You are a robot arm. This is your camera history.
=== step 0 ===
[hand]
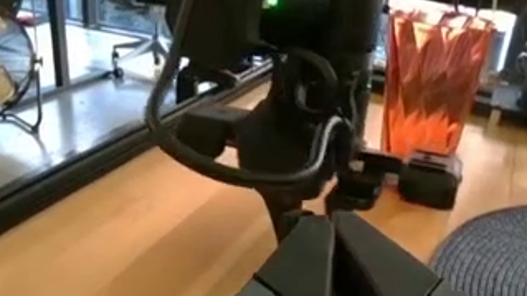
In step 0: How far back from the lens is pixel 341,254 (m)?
about 0.089 meters
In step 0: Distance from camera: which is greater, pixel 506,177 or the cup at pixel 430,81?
pixel 506,177
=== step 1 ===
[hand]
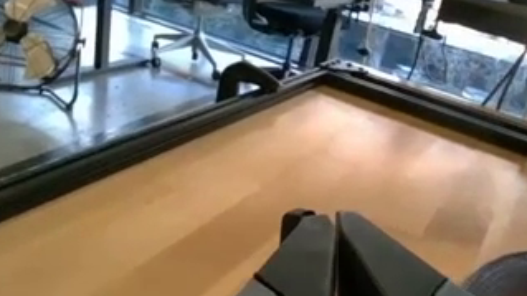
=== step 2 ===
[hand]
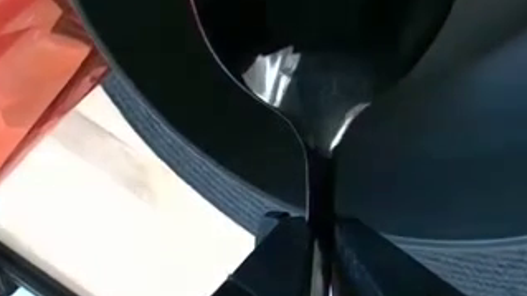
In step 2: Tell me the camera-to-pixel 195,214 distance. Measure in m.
about 0.332 meters
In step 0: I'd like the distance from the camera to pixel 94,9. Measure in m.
about 3.491 meters
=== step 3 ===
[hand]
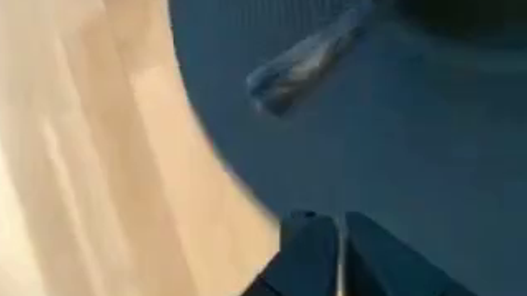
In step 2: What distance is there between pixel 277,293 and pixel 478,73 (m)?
about 0.142 meters
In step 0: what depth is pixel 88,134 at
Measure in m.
about 2.193 meters
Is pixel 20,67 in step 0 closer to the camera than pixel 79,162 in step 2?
no
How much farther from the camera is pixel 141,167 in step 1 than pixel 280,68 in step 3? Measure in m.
0.156 meters
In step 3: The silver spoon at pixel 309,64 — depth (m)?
about 0.321 meters
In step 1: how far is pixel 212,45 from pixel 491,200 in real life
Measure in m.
about 2.734 meters
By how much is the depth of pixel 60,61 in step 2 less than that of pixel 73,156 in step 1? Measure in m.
0.227 meters
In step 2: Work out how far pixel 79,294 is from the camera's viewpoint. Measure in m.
about 0.538 meters
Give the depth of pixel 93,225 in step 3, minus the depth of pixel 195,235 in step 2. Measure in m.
0.057 meters
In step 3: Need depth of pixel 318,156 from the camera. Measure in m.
about 0.327 meters
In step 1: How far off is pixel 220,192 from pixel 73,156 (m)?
about 0.128 meters
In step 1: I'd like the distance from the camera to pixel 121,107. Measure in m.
about 2.338 meters
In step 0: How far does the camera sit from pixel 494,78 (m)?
about 0.757 meters
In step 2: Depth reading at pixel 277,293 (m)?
about 0.070 meters
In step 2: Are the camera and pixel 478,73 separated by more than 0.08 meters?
yes
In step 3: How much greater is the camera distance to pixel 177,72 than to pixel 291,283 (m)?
about 0.287 meters
